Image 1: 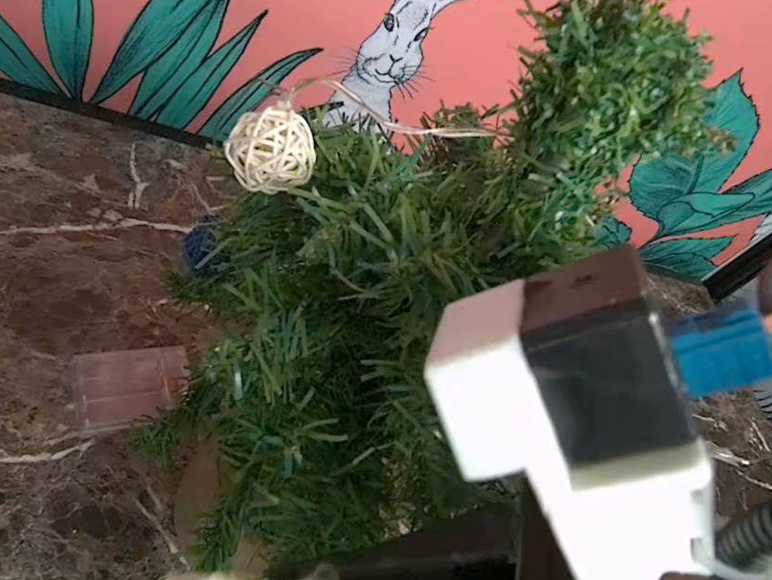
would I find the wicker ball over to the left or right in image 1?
Left

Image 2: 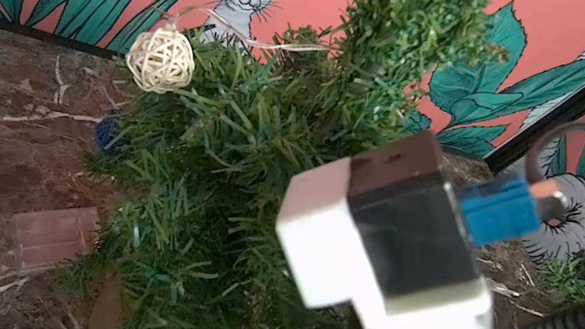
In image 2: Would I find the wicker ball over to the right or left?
Left

